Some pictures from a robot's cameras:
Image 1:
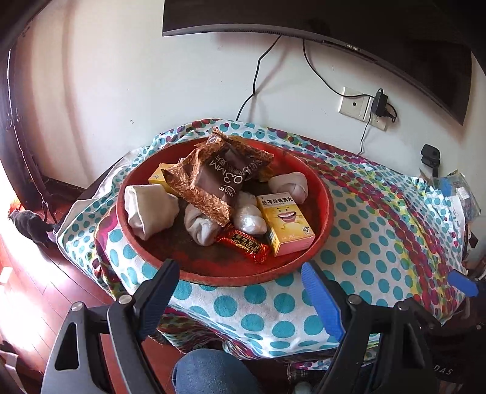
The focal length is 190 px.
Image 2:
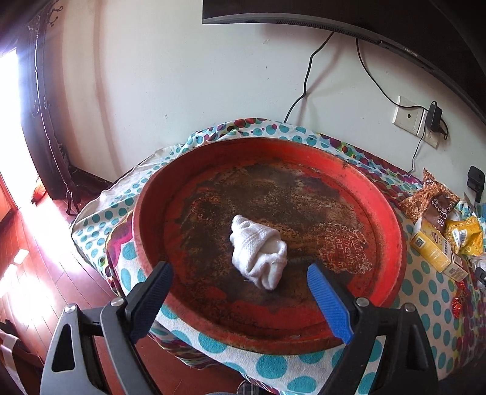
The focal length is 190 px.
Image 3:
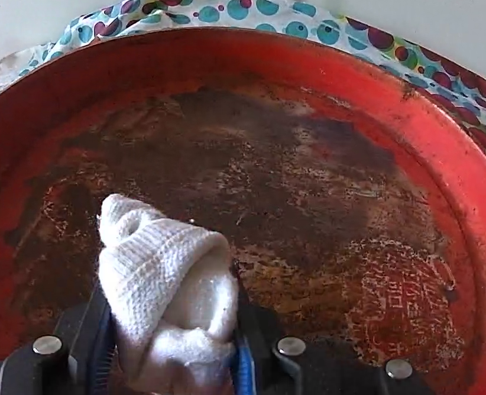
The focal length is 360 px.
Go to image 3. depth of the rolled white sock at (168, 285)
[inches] 3.7 inches
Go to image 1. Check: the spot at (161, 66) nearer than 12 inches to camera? no
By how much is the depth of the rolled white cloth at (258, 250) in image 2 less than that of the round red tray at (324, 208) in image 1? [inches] 4.2 inches
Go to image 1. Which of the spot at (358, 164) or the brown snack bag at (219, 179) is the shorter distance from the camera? the brown snack bag at (219, 179)
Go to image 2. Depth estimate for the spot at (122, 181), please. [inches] 21.1 inches
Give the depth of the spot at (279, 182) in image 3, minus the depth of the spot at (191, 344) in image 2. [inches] 3.4 inches
